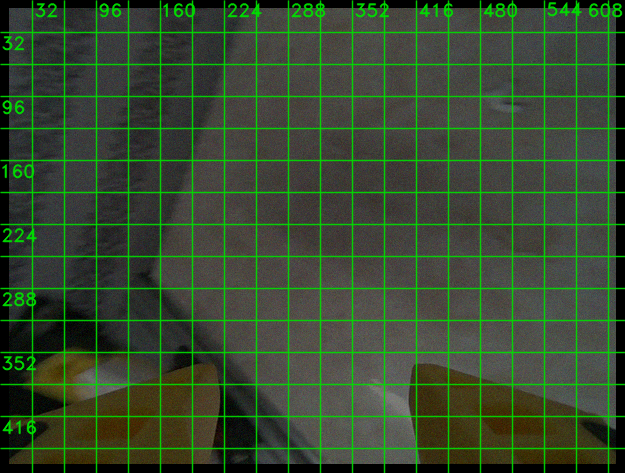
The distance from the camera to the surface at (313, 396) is 39.9 cm.
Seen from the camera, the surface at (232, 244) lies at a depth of 52.7 cm.
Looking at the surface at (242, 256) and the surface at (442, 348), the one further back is the surface at (242, 256).
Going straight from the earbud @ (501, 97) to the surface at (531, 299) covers 17.1 cm.
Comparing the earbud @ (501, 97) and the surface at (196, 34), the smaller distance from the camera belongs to the earbud @ (501, 97).
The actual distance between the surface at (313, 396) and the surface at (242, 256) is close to 20.4 cm.
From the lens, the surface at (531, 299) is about 28.4 cm away.
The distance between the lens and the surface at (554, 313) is 27.3 cm.
